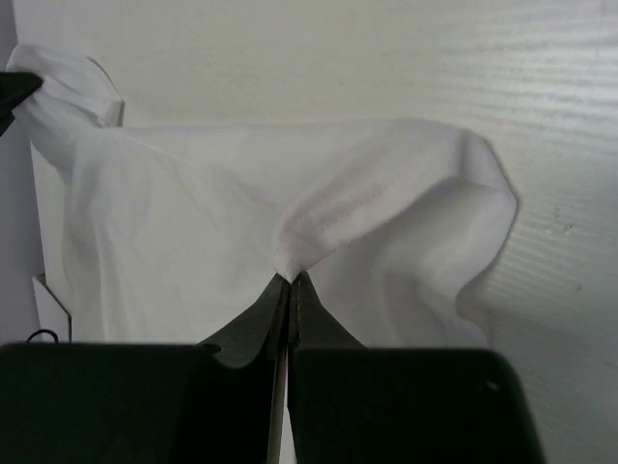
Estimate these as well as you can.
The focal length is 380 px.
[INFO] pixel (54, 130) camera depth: 16 inches
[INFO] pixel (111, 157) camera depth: 15 inches
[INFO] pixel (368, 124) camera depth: 7 inches
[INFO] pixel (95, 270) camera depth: 17 inches
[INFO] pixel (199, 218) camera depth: 12 inches
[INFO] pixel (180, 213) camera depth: 12 inches
